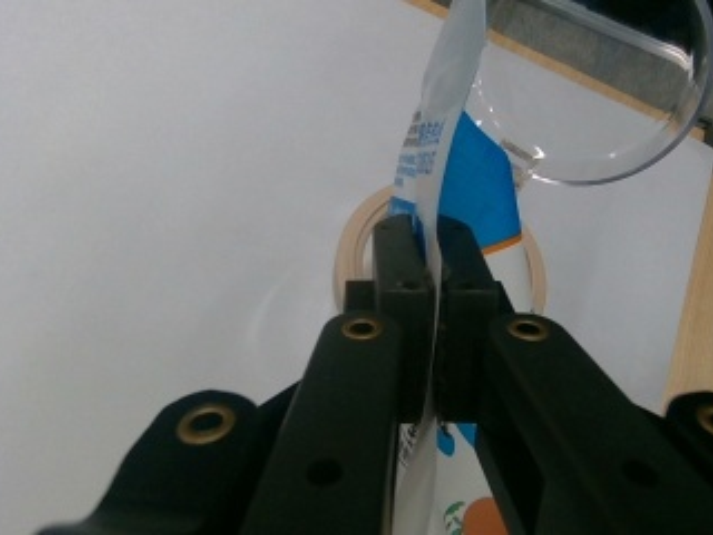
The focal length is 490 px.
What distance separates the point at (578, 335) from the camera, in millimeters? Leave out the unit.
272
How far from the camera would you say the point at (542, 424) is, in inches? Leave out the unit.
2.3
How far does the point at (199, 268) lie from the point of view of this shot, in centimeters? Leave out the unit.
27.0
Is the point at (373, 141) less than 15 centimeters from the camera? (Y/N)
N.
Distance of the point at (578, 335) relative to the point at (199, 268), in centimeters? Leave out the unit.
21.7
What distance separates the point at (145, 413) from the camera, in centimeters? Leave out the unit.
23.8
